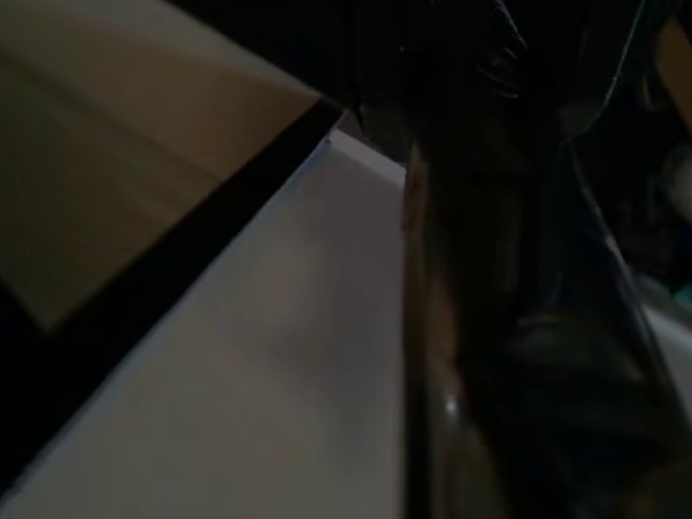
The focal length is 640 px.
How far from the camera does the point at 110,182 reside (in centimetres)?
83.9

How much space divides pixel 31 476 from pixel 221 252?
0.574ft

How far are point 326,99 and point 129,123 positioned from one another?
0.26 m

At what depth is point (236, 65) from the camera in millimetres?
717

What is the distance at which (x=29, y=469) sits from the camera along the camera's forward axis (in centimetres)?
25.1

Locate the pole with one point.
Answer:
(497, 313)

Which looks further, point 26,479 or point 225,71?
point 225,71

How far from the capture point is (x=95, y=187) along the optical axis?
84.4 cm

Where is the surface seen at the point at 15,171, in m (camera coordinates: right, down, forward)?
(-0.423, -0.115, 0.860)

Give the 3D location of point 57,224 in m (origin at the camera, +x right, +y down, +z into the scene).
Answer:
(-0.377, -0.047, 0.878)

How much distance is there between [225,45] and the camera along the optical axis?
0.71 m

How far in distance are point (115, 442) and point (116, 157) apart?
0.62 metres

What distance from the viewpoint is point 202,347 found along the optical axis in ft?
1.08

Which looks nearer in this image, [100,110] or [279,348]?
[279,348]

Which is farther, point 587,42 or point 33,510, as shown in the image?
point 33,510

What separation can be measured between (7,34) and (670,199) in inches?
30.25

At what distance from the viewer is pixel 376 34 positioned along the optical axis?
0.07m

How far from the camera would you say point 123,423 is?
280mm
